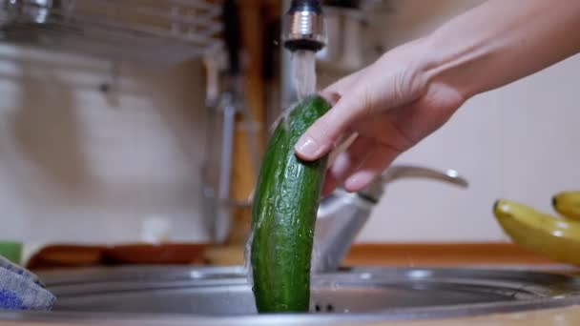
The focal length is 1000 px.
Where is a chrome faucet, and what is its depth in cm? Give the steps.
Position in the image: (357, 213)
Endpoints: (313, 251), (454, 171)
Span in pixels = √((454 − 313)² + (251 − 171)²) = 162 px
Actual span ≈ 21.0 cm
Depth = focal length × actual span / span in pixels = 1000 × 21.0 / 162 = 129.6 cm
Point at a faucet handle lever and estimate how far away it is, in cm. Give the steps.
Position in the image: (410, 173)
Endpoints: (359, 192), (458, 173)
Span in pixels = √((458 − 359)² + (192 − 173)²) = 101 px
Actual span ≈ 13.1 cm
Depth = focal length × actual span / span in pixels = 1000 × 13.1 / 101 = 129.7 cm
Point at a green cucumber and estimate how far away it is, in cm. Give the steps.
Position in the image: (286, 215)
Endpoints: (275, 311), (303, 99)
Span in pixels = √((303 − 275)² + (311 − 99)²) = 214 px
Actual span ≈ 19.0 cm
Depth = focal length × actual span / span in pixels = 1000 × 19.0 / 214 = 88.8 cm
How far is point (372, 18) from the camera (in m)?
1.76
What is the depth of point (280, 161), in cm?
91.2
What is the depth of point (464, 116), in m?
1.58
